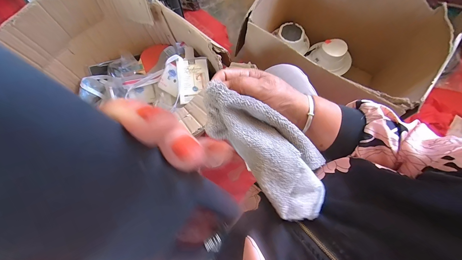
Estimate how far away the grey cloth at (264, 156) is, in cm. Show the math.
Edge pixels: (209, 81), (320, 208)
Actual size ≈ 20.1 cm
Size in pixels = √((320 - 209)² + (208 - 81)²) = 169 px
Focal length ≈ 210 px
Depth = focal length × actual size / size in pixels = 210 × 20.1 / 169 = 25.0 cm
